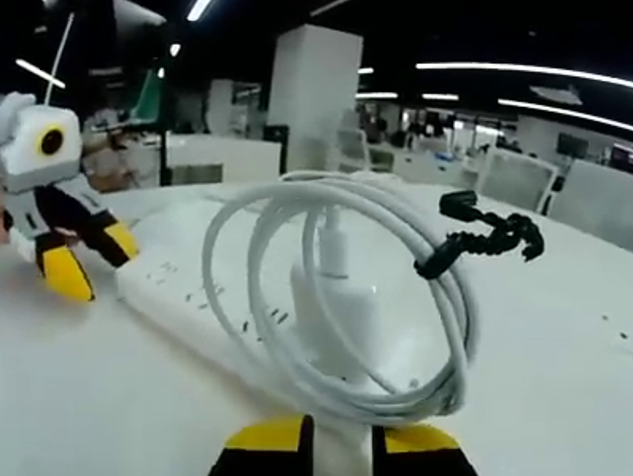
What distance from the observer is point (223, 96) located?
16.705 feet

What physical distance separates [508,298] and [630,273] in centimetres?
38.5

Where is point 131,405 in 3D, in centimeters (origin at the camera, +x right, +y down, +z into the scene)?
(-9.0, 7.5, 12.7)

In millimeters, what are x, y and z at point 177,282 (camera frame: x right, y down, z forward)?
(-93, 28, 211)

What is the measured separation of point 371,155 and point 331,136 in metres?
1.40

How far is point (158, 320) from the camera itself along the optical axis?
193 mm

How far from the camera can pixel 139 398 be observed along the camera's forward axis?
0.13m

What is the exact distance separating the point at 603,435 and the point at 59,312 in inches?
13.99

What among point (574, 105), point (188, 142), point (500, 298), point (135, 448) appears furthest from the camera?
point (574, 105)

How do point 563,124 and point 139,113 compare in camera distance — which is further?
point 563,124

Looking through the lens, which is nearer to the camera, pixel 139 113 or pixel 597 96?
pixel 139 113

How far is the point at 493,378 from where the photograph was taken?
163 mm

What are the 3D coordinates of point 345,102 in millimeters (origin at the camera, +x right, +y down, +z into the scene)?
(400, -1999, 4672)

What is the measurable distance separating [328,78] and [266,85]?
4.014 ft

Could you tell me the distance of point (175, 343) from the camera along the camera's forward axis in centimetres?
18.0

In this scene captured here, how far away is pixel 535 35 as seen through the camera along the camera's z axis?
9.262 ft

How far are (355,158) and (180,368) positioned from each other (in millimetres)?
3342

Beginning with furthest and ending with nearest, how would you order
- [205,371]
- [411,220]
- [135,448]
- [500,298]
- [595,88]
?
[595,88] → [500,298] → [205,371] → [135,448] → [411,220]

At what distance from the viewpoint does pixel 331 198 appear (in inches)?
3.47

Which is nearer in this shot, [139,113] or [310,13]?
[139,113]

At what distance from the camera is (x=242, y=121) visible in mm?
5243

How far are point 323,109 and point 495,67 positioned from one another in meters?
2.54

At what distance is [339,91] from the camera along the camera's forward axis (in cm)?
461.0
